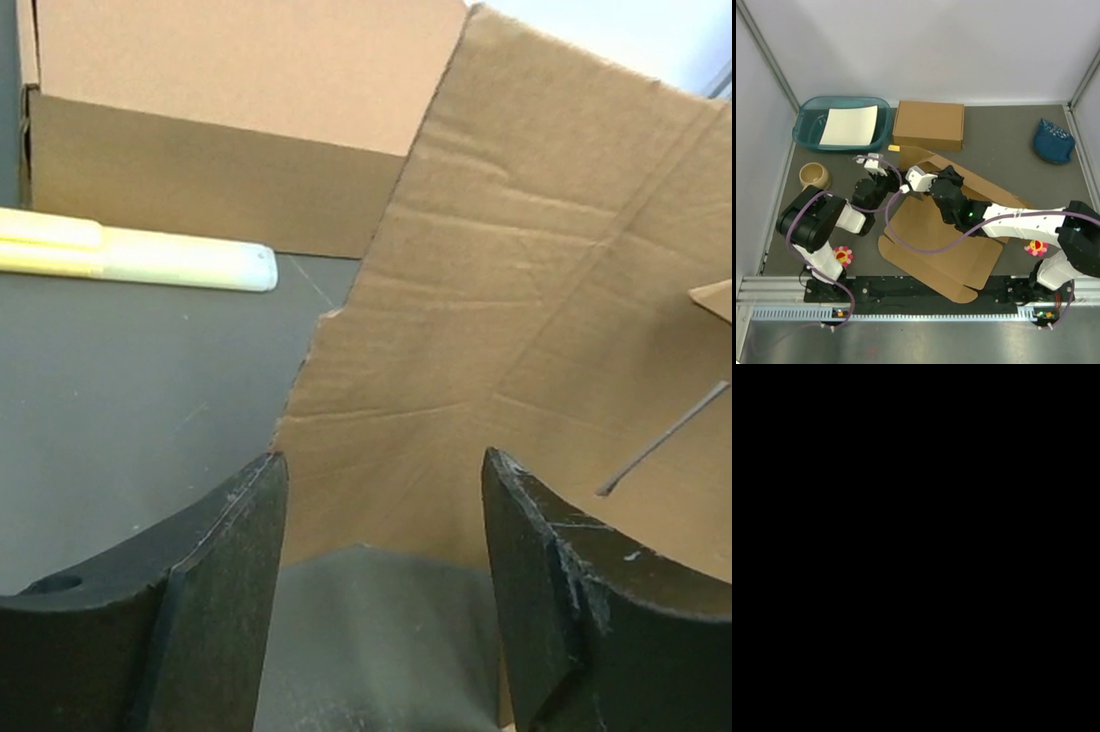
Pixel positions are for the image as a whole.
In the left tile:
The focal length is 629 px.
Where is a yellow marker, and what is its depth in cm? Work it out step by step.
Pixel: (121, 251)
Endpoints: (121, 281), (125, 229)
Apparent size = √((125 - 121)² + (281 - 229)²) = 52 px
True size ≈ 2.2 cm
Depth = focal length × true size / apparent size = 629 × 2.2 / 52 = 26.6 cm
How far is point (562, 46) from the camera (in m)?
0.11
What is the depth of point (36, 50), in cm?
22.4
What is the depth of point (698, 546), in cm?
22.0
